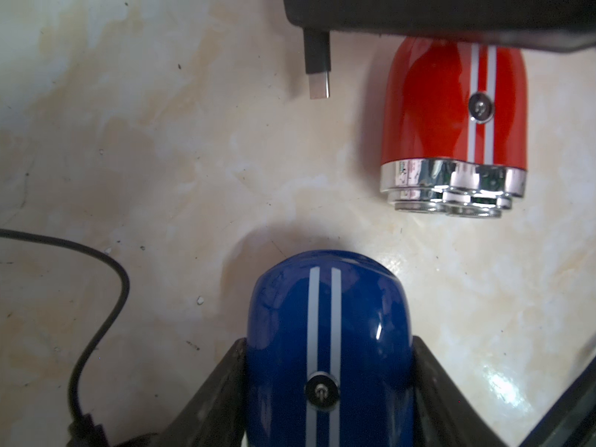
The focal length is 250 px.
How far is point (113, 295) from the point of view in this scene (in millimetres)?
108

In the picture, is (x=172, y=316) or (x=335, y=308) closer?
(x=335, y=308)

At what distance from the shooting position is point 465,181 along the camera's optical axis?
80mm

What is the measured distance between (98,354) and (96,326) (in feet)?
0.034

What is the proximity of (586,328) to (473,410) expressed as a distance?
127 millimetres

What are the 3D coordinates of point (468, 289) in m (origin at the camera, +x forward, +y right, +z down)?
(0.116, 0.084, 0.031)

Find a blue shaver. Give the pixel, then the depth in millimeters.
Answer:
[323, 309], 74 millimeters

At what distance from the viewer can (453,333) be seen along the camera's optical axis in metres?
0.116

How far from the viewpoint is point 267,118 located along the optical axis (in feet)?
0.357

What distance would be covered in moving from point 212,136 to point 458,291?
0.132 m

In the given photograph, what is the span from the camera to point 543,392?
120 mm

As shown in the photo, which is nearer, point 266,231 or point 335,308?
point 335,308

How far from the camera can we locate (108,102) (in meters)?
0.106

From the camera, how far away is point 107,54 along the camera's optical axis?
10.5 cm

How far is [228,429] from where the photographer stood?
8.1 centimetres

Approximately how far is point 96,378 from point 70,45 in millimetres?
122

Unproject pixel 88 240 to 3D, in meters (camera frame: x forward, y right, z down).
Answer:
(0.107, -0.081, 0.006)
